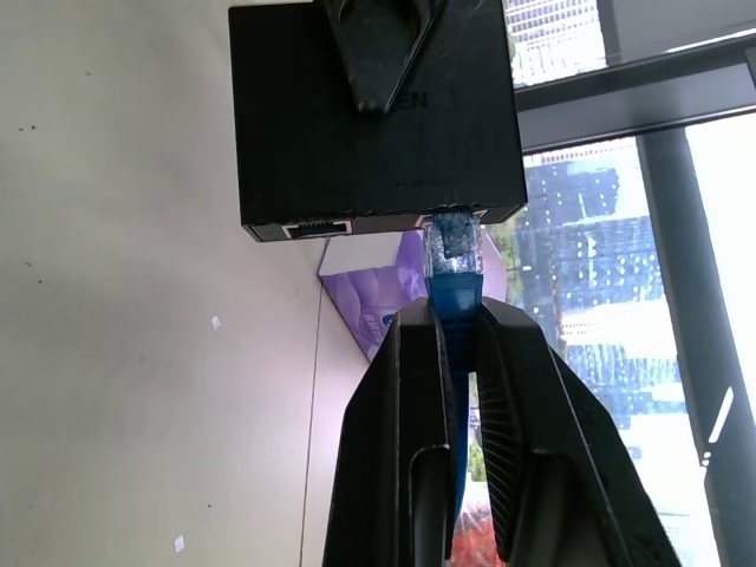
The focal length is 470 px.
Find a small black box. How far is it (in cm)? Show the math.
Position in the image: (326, 168)
Endpoints: (236, 125), (514, 106)
Apparent span = sqrt((514 - 236)^2 + (125 - 106)^2) = 279 px
Real span: about 5.5 cm
Depth = focal length * real span / apparent span = 470 * 5.5 / 279 = 9.3 cm
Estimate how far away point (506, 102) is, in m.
0.091
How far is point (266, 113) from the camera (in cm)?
9.1
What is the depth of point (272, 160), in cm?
9.1
